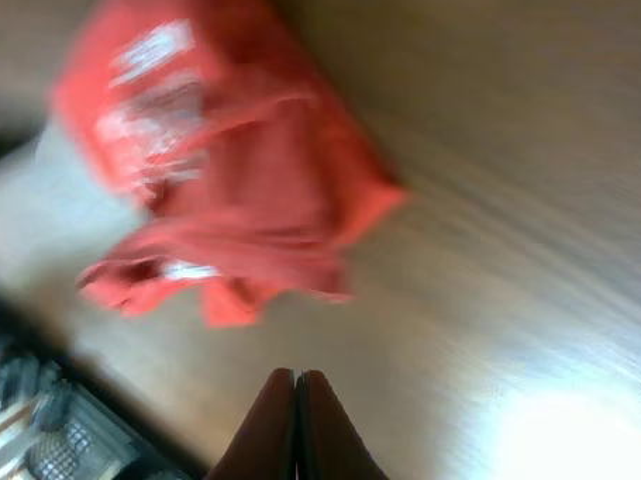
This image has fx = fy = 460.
sideways + vertical offset from gripper axis to the cloth at pixel (x=213, y=128) Left 4.2 cm and up 2.0 cm
